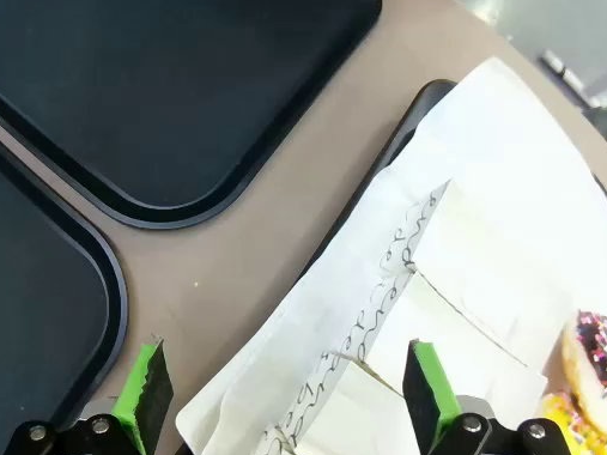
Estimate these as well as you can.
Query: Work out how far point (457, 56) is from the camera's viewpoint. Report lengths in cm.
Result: Approx. 21.4 centimetres
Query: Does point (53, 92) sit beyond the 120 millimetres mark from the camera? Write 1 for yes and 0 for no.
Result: 1
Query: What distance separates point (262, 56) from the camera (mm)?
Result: Approx. 201 millimetres
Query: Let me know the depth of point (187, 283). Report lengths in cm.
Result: Approx. 18.2 centimetres
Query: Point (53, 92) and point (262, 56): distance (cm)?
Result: Approx. 10.4 centimetres
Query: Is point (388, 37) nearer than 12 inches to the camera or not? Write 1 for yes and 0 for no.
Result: 1
